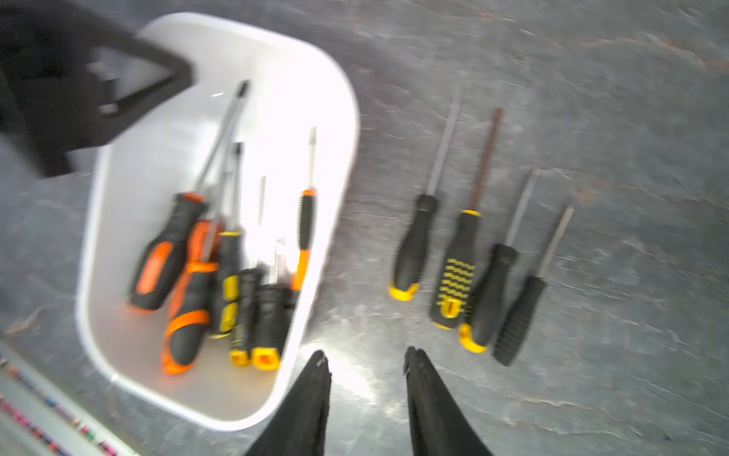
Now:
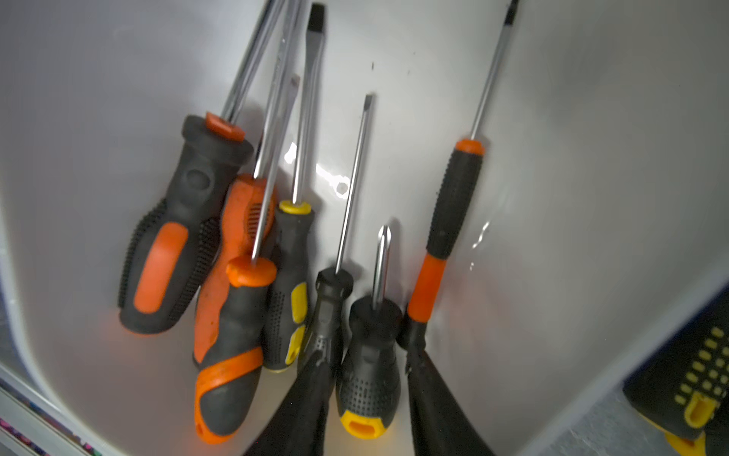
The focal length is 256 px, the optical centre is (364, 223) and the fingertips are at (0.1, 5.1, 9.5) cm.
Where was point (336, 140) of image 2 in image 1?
[249, 199]
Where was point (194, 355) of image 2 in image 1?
[169, 317]
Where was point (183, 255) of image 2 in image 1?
[168, 260]
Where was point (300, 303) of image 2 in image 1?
[231, 288]
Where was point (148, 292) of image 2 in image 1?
[146, 280]
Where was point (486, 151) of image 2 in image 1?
[315, 194]
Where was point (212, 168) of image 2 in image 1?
[188, 214]
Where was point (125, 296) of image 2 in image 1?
[134, 288]
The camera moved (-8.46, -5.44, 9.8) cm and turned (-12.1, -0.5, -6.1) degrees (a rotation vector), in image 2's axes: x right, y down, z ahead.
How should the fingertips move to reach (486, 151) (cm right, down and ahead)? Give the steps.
In image 1: (315, 194)
Lens distortion: small
Without the rotation = (315, 194) rotated by (12.1, 0.5, 6.1) degrees = (321, 132)
Disparity in x = 321 - 486 = -165 px
Pixels from centre = 321 - 364 = -43 px
Depth = (focal length × move right - pixels from centre × move ahead) / disparity = (256 × (-8.46) - (-43) × 9.8) / (-165) = (-2165.76 - (-421.4)) / (-165) = -1744.36 / (-165) = 10.6 cm
Right of the camera ≈ 5.0 cm
Down from the camera ≈ -2.7 cm
Offset = (right, down, depth) - fingertips = (5.0, -2.7, 10.6) - (0.1, 5.1, 9.5) = (4.9, -7.8, 1.1) cm
Is that point where the fingertips would close? no
